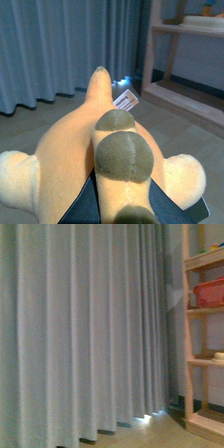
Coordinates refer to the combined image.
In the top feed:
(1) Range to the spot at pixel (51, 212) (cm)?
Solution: approx. 10.9 cm
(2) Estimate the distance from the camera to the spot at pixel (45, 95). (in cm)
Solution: approx. 117.7 cm
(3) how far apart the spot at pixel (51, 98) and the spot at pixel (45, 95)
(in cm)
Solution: approx. 3.8 cm
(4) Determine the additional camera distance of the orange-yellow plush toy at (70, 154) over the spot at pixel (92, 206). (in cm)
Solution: approx. 5.7 cm
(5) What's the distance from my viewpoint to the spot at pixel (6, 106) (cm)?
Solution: approx. 103.8 cm
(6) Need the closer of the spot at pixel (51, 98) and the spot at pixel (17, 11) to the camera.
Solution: the spot at pixel (17, 11)
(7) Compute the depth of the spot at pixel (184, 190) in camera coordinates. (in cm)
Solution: approx. 14.8 cm
